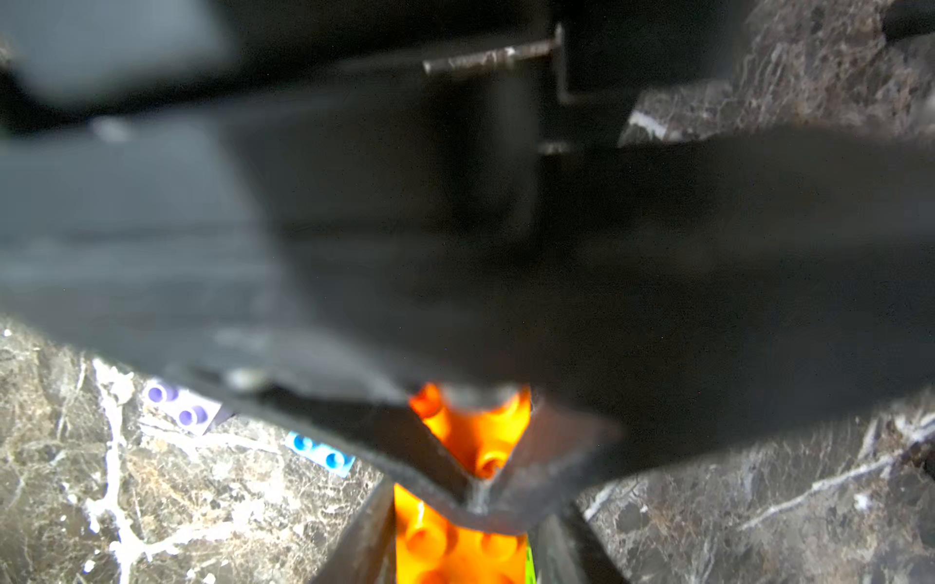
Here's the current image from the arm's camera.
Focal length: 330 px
Check whether the orange crossbar at <456, 552> sits less than 3 centimetres away from the jaw tips.
Options: Yes | No
Yes

